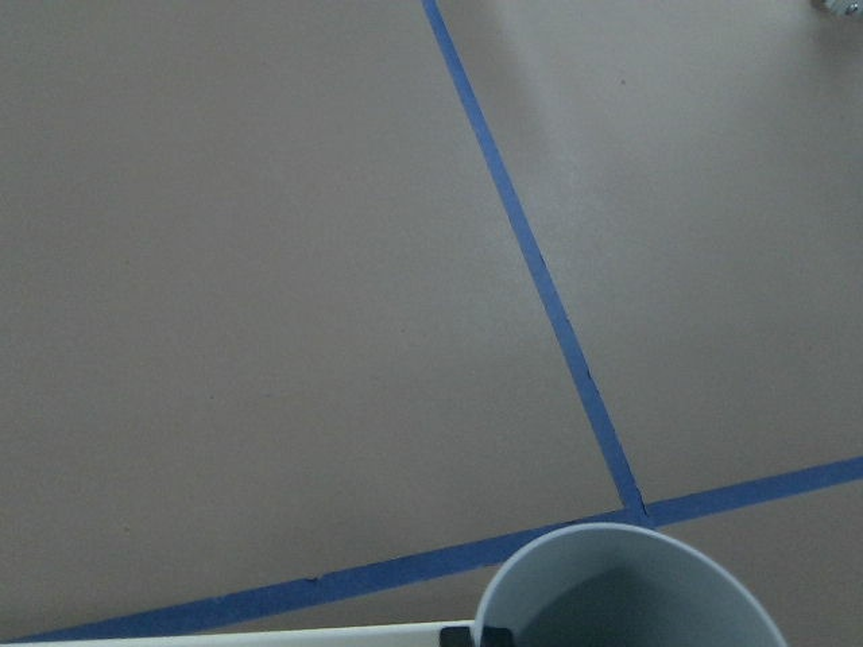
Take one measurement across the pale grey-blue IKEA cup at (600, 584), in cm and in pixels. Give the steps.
True size ≈ 7.2 cm
Opposite edges: (488, 584), (742, 584)
Size in pixels = 742 − 488 = 254 px
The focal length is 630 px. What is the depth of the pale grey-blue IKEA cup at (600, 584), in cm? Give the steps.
Distance = focal length × true size / size in pixels = 630 × 7.2 / 254 = 17.9 cm
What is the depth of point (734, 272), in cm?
35.2
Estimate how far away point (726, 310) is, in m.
0.34
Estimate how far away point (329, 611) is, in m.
0.22
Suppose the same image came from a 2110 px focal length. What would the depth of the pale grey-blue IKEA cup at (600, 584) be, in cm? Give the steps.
Distance = focal length × true size / size in pixels = 2110 × 7.2 / 254 = 59.8 cm
